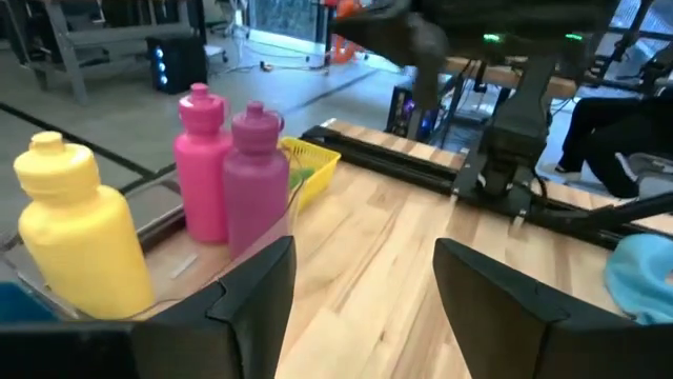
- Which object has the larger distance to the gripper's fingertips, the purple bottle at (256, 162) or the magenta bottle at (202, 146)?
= magenta bottle
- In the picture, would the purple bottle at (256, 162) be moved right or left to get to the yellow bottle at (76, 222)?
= left
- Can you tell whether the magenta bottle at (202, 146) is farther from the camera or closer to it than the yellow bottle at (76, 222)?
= farther
